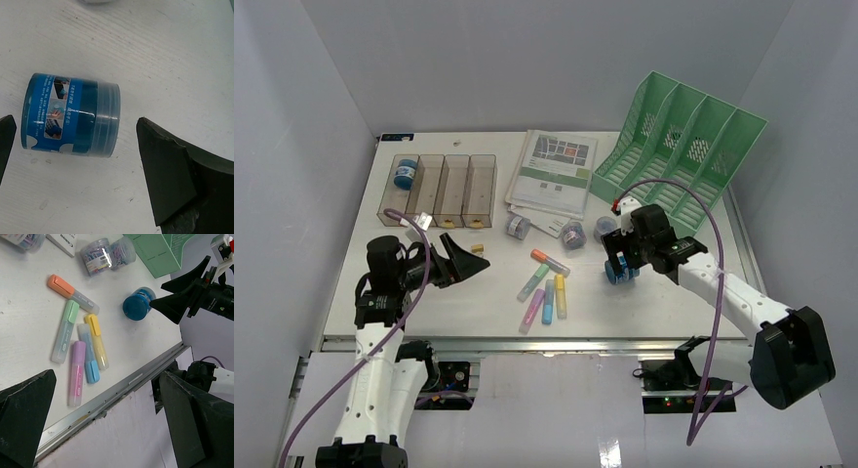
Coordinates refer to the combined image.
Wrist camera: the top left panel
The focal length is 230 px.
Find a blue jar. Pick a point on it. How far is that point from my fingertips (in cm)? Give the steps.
Where the fingertips would meet: at (75, 122), depth: about 14.9 cm
Blue jar: at (72, 122), depth: about 16.3 cm
Ahead = object depth - fingertip depth = 16.3 - 14.9 = 1.4 cm
Right of the fingertips: about -0.3 cm
Down from the fingertips: about 0.2 cm
Total distance = sqrt(ahead^2 + right^2 + down^2) = sqrt(1.4^2 + (-0.3)^2 + 0.2^2) = 1.4 cm
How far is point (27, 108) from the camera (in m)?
0.162
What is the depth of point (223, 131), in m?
0.239
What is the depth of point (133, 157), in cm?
24.0
